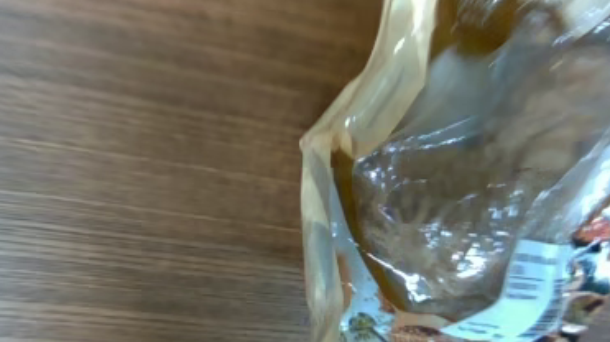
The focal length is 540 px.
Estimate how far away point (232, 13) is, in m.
0.145
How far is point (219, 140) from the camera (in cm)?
15.6
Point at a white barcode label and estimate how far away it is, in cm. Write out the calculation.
Pixel: (522, 316)
Opposite edges: (487, 341), (568, 248)
Span in pixels = √((568 - 487)² + (341 - 248)²) = 123 px
True span ≈ 3.8 cm
Depth = focal length · true span / span in pixels = 540 · 3.8 / 123 = 16.7 cm
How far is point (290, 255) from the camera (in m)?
0.172
